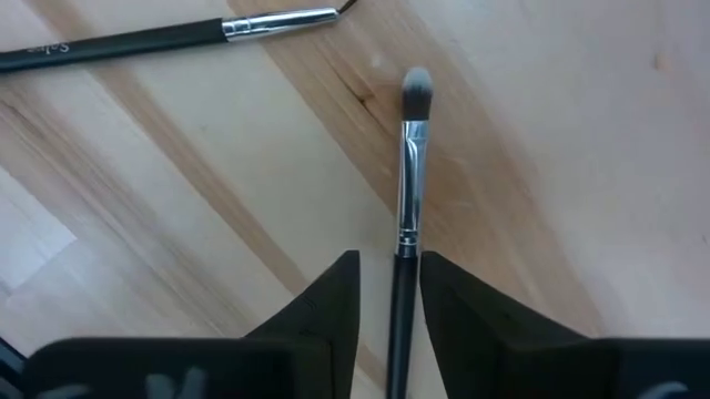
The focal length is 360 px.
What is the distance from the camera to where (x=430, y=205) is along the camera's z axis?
0.347 feet

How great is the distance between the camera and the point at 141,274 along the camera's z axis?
0.379ft

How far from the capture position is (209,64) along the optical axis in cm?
9.5

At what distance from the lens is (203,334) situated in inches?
4.80

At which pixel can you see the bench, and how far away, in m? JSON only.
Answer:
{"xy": [555, 133], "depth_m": 0.099}

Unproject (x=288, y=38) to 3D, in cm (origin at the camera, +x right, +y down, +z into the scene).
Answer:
(-1.7, -4.2, 9.3)

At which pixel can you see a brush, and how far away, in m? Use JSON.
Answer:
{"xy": [409, 178], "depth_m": 0.101}

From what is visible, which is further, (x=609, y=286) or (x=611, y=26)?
(x=609, y=286)

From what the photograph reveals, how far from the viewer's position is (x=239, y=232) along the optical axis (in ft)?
0.361

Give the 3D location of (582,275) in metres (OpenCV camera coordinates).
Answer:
(0.071, 0.023, 0.112)

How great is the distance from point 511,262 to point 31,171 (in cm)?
14.7

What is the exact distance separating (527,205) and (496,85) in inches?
1.41

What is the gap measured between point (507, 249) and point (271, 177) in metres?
0.074

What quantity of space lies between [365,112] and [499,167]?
0.041 m

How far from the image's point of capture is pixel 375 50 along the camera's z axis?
93mm

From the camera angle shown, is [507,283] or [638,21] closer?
[638,21]

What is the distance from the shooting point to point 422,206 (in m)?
0.106

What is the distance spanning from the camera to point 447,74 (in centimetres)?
9.5
